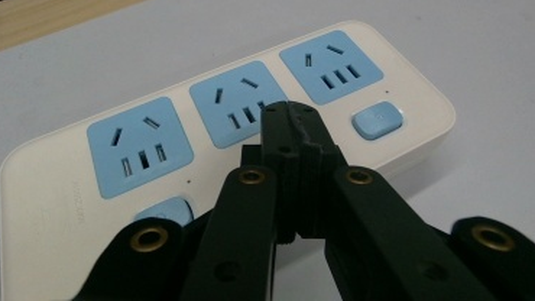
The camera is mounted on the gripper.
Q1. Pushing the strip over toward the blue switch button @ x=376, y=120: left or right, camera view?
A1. right

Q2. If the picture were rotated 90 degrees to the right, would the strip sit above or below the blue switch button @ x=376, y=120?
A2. above

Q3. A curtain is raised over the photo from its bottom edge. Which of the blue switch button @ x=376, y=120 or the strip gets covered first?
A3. the strip

